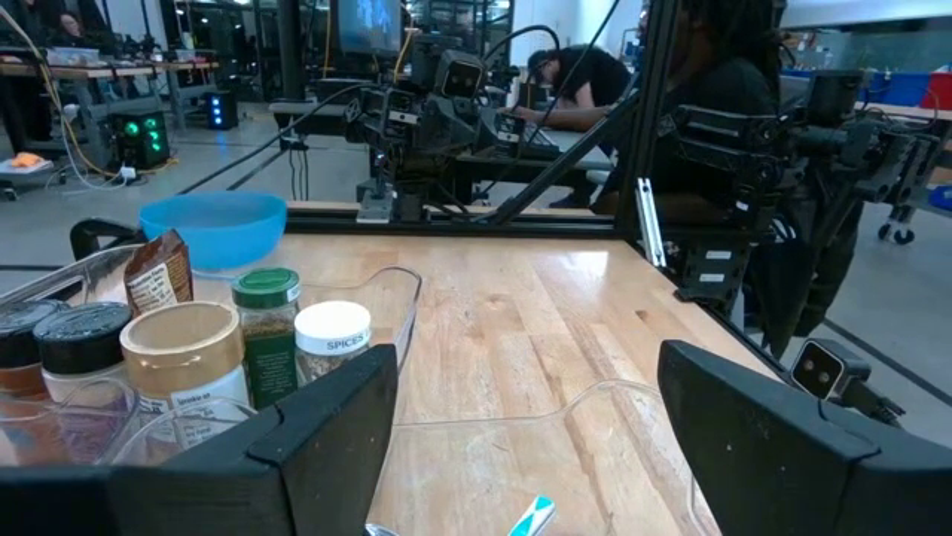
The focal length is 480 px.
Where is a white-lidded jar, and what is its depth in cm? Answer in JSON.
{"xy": [332, 325], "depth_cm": 28.2}
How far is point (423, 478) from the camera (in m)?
0.322
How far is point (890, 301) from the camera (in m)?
2.694
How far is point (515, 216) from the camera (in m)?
0.795
